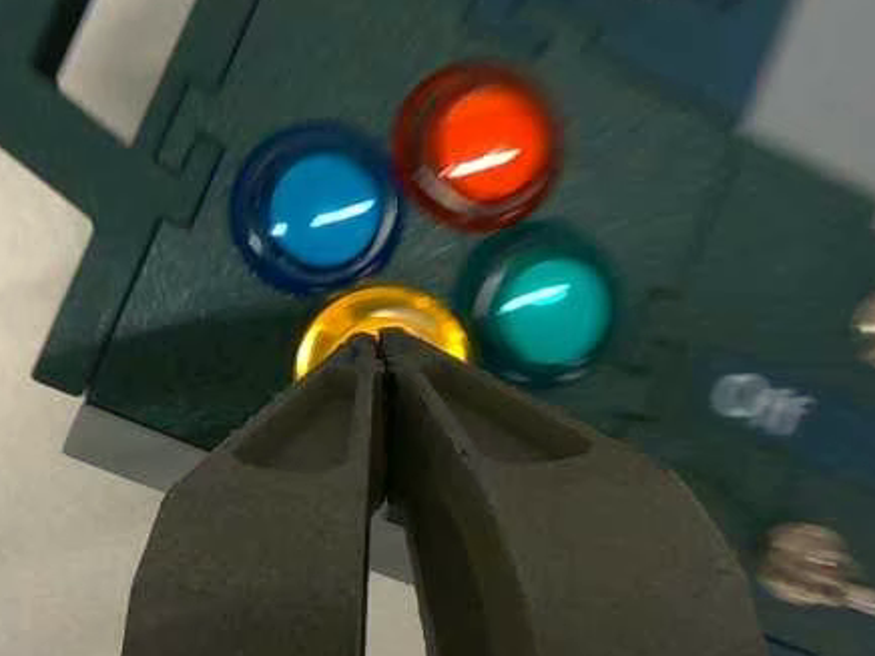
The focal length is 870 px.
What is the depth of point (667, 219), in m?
0.176
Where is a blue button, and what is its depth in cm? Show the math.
Position in the image: (326, 197)
Endpoints: (307, 263), (343, 155)
Apparent size = √((343 - 307)² + (263 - 155)²) = 114 px
True size ≈ 2.1 cm
Distance = focal length × true size / apparent size = 870 × 2.1 / 114 = 16.0 cm
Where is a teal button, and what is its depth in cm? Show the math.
Position in the image: (550, 313)
Endpoints: (490, 311), (611, 311)
Apparent size = 611 - 490 = 121 px
True size ≈ 2.4 cm
Distance = focal length × true size / apparent size = 870 × 2.4 / 121 = 17.3 cm
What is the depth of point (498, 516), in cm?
7.7
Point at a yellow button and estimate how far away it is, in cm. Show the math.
Position in the image: (378, 307)
Endpoints: (303, 335), (456, 317)
Apparent size = √((456 - 303)² + (335 - 317)²) = 154 px
True size ≈ 2.9 cm
Distance = focal length × true size / apparent size = 870 × 2.9 / 154 = 16.4 cm
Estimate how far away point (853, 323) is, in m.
0.181
